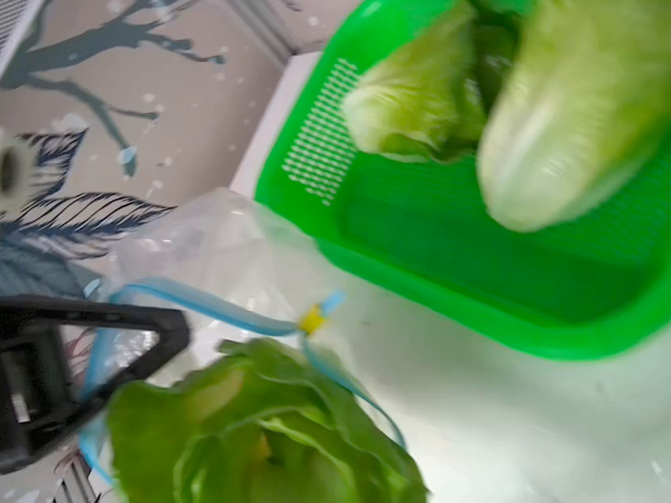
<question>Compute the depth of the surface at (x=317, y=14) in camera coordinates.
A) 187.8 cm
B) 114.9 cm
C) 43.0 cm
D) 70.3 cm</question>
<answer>D</answer>
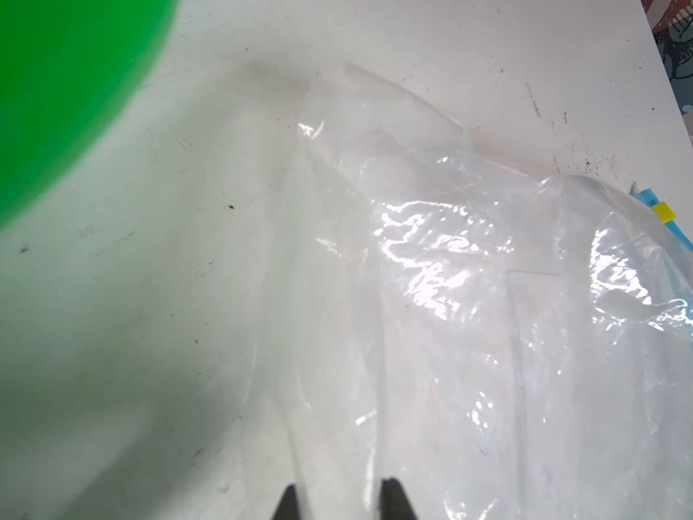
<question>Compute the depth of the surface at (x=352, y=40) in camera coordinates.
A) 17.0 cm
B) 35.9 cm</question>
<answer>A</answer>
